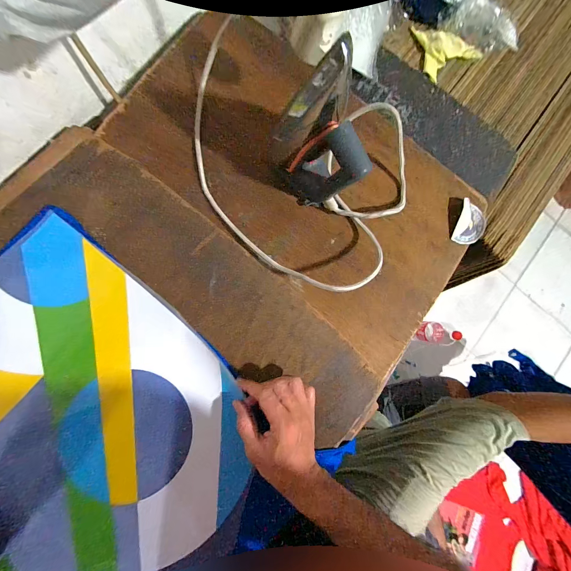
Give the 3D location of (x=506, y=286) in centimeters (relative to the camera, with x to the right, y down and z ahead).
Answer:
(104.3, 0.4, 134.6)

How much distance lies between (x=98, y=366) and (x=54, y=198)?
9.79 inches

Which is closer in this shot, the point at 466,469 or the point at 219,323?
the point at 219,323

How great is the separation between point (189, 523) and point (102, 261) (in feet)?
1.231

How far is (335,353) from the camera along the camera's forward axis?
0.432m

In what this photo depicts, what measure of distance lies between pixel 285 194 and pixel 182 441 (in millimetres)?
389

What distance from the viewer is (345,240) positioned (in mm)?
447

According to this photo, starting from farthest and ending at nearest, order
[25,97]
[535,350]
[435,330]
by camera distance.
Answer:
[535,350]
[435,330]
[25,97]

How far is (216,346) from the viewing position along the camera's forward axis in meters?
0.406

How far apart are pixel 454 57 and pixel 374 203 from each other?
1.010 feet

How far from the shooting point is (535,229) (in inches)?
55.78

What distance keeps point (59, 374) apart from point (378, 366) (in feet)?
1.500

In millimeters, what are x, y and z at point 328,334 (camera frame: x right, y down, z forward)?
(65, 75, 432)

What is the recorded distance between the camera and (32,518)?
14.49 inches

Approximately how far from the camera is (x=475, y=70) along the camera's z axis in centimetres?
50.6

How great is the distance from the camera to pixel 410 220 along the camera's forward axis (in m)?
0.464

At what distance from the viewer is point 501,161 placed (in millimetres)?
482

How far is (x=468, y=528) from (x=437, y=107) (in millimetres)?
1625

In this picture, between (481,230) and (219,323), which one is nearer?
(219,323)

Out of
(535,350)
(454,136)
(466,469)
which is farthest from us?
(535,350)

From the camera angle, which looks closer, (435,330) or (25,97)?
(25,97)

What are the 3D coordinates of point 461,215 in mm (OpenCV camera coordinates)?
(280, -112, 453)

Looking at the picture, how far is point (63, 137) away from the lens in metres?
0.429
